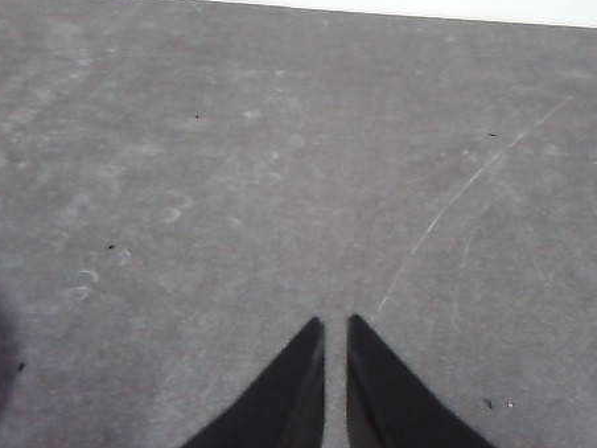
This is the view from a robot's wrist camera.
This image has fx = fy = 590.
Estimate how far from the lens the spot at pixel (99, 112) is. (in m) Roughly 0.450 m
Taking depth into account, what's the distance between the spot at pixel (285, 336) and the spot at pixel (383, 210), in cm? Roughly 11.8 cm
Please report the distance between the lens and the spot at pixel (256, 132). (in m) Roughly 0.437 m
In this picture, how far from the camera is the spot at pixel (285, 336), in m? Roughly 0.280 m
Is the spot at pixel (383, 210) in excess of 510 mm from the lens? No
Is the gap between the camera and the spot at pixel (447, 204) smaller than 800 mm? Yes
